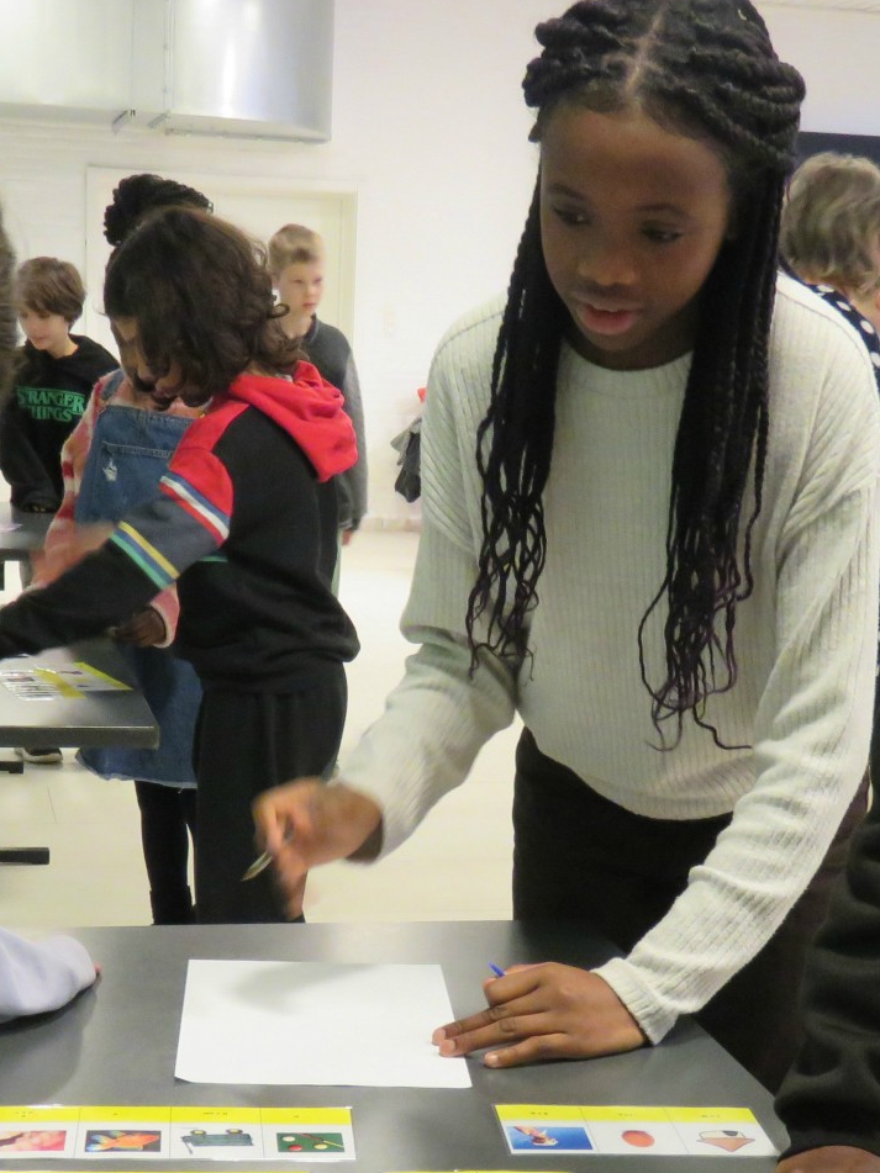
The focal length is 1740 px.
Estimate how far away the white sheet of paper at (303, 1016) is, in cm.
127.1
